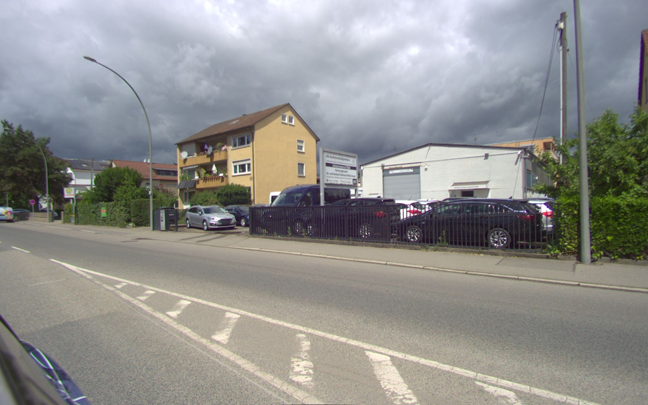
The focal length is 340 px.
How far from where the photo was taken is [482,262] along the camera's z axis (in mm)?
8339

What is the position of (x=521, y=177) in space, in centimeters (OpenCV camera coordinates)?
(1604, -188, 2670)

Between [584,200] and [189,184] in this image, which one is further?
[189,184]

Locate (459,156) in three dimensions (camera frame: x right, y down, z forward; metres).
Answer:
(12.36, -3.88, 29.71)

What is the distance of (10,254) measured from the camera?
1143cm

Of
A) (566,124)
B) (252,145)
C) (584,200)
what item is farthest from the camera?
(252,145)

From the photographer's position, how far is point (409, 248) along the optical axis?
10.7 metres

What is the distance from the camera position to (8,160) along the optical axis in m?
45.1

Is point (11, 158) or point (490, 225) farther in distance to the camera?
point (11, 158)

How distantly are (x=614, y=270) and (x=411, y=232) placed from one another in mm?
5442

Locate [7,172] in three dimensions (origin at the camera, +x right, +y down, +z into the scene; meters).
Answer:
(-39.53, -3.59, 42.69)

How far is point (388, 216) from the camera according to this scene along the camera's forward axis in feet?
37.0

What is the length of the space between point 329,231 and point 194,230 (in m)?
11.8

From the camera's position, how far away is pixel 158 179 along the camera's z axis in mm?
64833

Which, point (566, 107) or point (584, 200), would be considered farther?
point (566, 107)

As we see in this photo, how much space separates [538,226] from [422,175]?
2372cm

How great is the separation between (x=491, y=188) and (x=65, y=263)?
1124 inches

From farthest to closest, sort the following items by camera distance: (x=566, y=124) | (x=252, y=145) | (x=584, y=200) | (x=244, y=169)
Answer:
(x=244, y=169)
(x=252, y=145)
(x=566, y=124)
(x=584, y=200)

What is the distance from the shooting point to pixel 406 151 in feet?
107

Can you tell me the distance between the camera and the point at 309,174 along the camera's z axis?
131ft

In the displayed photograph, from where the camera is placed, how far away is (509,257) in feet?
28.8

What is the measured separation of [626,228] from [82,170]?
90658mm

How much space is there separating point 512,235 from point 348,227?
517 centimetres
